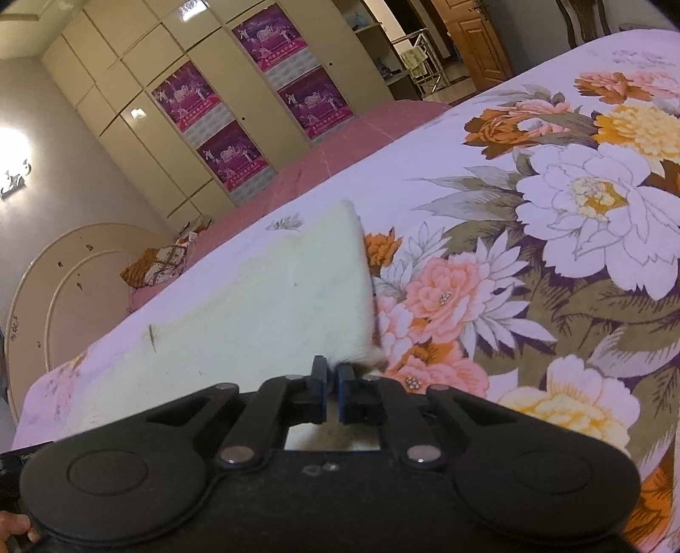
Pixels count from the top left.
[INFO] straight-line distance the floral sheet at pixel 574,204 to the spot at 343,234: 0.17 metres
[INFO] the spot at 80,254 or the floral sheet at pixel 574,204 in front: the floral sheet at pixel 574,204
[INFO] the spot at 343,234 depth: 0.25 metres
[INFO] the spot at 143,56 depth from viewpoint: 1.59 metres
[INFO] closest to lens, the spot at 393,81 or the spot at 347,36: the spot at 347,36
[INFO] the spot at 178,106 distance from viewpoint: 1.91 metres
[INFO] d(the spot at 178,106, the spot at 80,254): 1.34 metres
